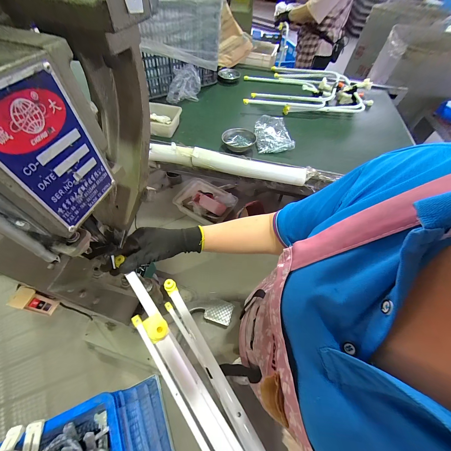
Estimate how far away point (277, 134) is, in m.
0.967
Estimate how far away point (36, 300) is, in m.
0.511
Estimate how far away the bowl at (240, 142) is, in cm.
91.2
